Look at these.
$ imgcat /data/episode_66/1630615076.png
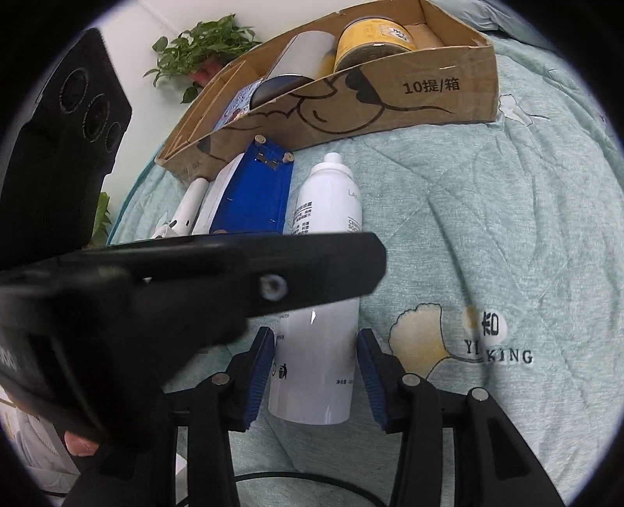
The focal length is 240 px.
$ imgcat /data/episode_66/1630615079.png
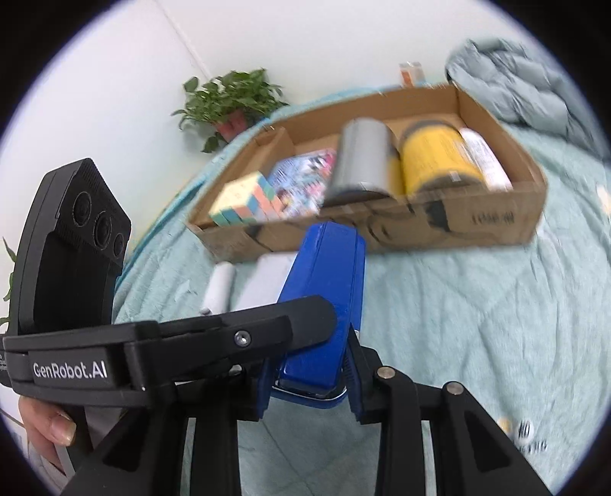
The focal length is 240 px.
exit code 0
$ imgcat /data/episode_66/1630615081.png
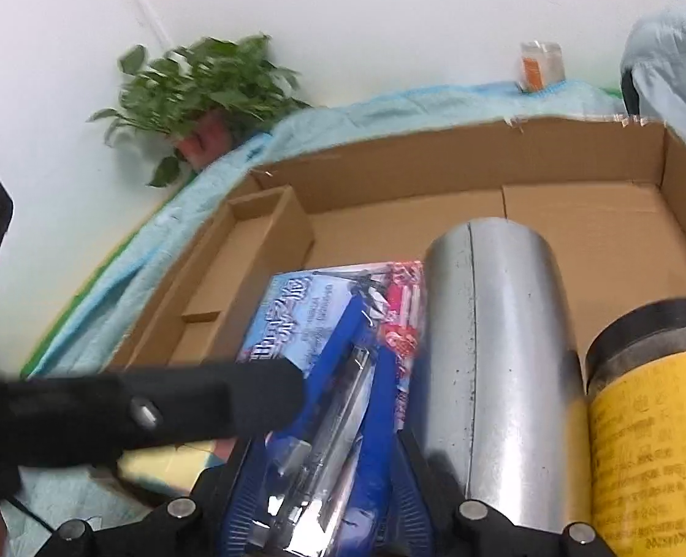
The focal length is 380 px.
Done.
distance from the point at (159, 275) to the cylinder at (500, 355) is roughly 18 in
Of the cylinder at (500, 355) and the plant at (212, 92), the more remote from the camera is the plant.
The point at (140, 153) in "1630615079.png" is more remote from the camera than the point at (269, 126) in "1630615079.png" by 6 in.
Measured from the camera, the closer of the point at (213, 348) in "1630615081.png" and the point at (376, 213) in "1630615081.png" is the point at (213, 348) in "1630615081.png".
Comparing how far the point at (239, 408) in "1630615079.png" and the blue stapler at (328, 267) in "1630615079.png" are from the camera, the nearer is the point at (239, 408) in "1630615079.png".
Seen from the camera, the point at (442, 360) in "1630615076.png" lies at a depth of 4 in.
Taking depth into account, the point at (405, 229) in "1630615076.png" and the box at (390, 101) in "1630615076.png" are 4 in apart.
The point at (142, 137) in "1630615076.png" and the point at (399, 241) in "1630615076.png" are 38 in apart.
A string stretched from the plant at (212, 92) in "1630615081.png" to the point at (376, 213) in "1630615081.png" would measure 20 in.
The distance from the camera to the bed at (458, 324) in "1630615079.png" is 6 in.
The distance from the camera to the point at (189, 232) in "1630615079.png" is 18 in.
